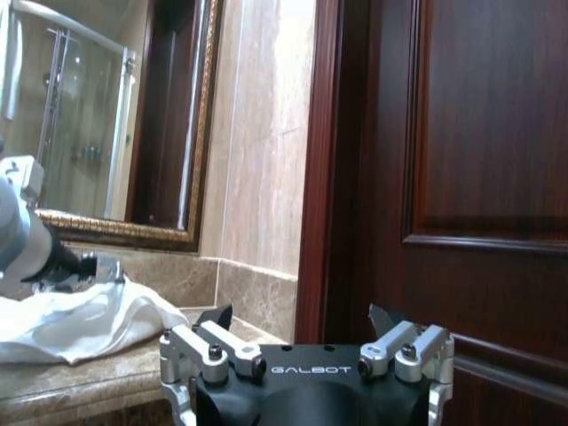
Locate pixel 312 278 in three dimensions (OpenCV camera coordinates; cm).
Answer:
(5.5, 9.9, 62.4)

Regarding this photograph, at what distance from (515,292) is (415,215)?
0.624 feet

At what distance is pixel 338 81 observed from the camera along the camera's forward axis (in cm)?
65.7

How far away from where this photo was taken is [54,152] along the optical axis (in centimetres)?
74.2

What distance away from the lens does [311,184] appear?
65.8cm

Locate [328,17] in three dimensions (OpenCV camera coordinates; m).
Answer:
(0.096, -0.349, 0.671)

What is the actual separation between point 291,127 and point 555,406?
63.8cm

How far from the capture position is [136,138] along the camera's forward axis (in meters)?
1.50

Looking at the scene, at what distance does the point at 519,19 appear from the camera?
0.49 m

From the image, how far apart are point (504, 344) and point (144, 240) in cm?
81.3

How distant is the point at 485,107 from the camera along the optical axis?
1.673 feet

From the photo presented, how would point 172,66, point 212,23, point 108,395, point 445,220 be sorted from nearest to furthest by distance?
1. point 108,395
2. point 445,220
3. point 212,23
4. point 172,66

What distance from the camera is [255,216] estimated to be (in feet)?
2.77

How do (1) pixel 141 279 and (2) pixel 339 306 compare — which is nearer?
(2) pixel 339 306

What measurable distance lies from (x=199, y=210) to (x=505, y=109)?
765mm

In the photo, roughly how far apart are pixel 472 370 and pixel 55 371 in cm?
65.6

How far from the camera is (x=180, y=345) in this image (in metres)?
0.15

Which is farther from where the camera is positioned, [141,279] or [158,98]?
[158,98]

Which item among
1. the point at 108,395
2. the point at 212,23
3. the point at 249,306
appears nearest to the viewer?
the point at 108,395

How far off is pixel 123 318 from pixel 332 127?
50.6 cm

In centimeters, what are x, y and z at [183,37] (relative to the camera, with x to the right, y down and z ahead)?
(-55.5, -71.7, 153.2)

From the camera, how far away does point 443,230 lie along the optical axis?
1.783ft
